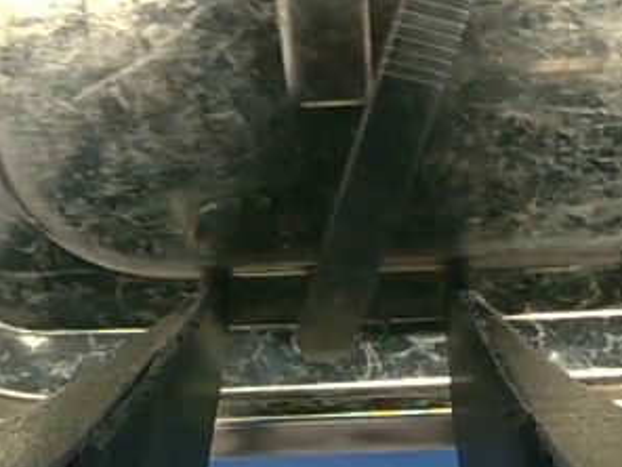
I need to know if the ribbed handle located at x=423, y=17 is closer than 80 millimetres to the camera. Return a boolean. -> False
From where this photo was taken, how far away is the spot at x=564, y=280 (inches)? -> Approx. 5.6 inches.
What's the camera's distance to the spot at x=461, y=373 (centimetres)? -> Approx. 12.8 centimetres.
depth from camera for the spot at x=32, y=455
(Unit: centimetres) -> Approx. 8.4 centimetres.
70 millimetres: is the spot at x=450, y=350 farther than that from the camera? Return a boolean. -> True
